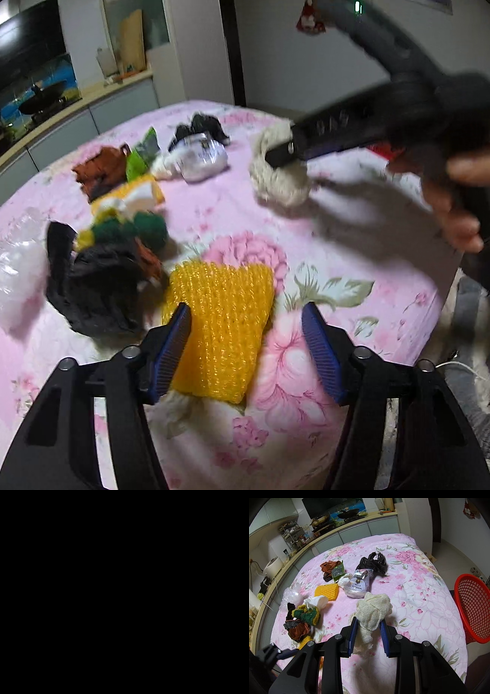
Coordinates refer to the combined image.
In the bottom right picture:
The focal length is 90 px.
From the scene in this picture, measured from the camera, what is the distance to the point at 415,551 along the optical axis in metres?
0.244

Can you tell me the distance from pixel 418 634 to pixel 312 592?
1.035 feet

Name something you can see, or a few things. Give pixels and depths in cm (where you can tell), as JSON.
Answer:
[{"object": "cream mesh cloth wad", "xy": [373, 611]}, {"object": "red plastic basket", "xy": [473, 609]}, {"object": "pink floral tabletop", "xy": [422, 603], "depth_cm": 14.2}]

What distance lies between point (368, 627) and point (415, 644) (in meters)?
0.056

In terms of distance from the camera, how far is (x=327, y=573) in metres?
0.263

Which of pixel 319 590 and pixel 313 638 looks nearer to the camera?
pixel 313 638

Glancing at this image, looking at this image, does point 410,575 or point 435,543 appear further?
point 435,543

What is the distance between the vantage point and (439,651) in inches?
3.43

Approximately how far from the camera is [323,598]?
7.66 inches

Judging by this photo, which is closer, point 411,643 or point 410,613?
point 411,643

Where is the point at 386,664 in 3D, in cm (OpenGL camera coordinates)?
(2.5, -9.6, -10.5)

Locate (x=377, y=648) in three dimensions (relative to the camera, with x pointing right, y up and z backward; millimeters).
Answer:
(13, -77, -124)

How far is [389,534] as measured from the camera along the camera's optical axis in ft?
1.290

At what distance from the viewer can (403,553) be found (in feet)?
0.819

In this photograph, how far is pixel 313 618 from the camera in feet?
0.529

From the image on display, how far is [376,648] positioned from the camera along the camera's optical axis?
12.4 cm

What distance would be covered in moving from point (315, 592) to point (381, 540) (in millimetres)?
338

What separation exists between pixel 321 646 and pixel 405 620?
4.81 inches
